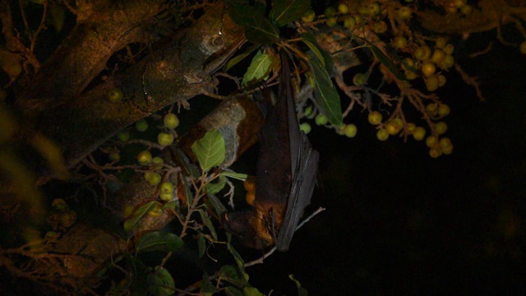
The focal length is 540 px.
- What's the actual width across the fruit bat at (279, 175), in m? Just the number.
= 0.090
- Let me know the length of the fruit bat at (279, 175). (in m) Just the number.
= 0.310
- Which object has the greater depth, the green leaf at (325, 93) or the fruit bat at (279, 175)?
= fruit bat
